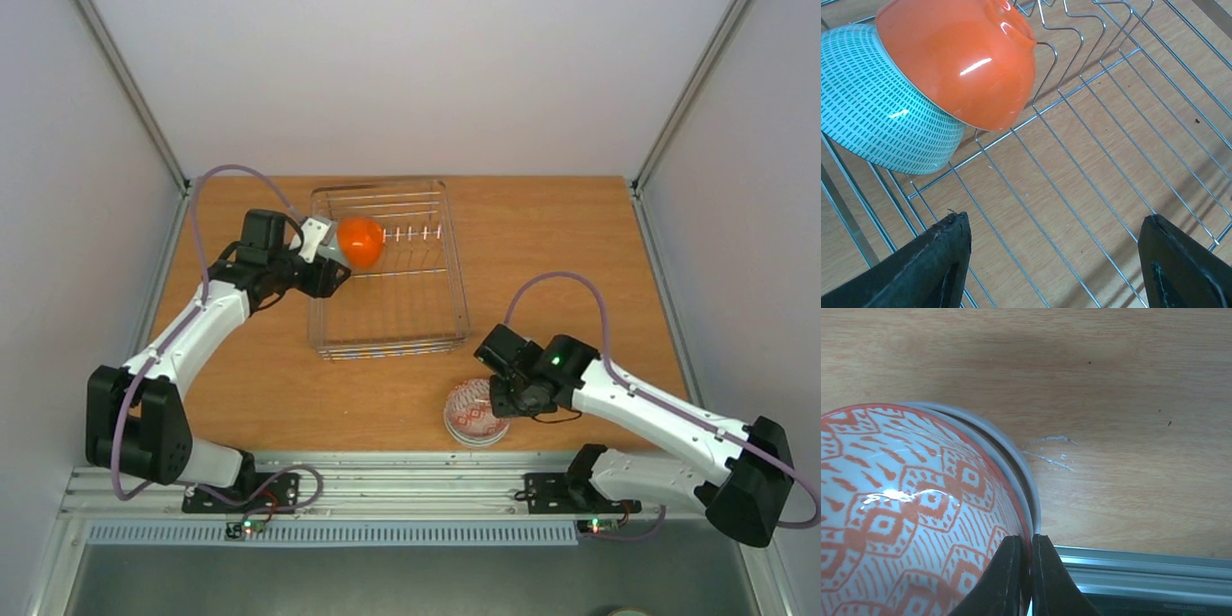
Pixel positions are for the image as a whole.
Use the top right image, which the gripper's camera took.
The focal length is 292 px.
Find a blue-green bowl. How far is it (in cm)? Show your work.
Pixel: (870, 114)
Endpoints: (836, 142), (905, 78)
Apparent size = √((905 - 836)² + (142 - 78)²) = 94 px
Real size ≈ 4.7 cm
Distance = focal length × real size / apparent size = 292 × 4.7 / 94 = 14.6 cm
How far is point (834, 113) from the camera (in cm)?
14.4
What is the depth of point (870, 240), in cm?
23.1
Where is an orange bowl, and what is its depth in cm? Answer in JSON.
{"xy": [958, 55], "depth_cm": 16.7}
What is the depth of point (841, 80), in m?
0.146
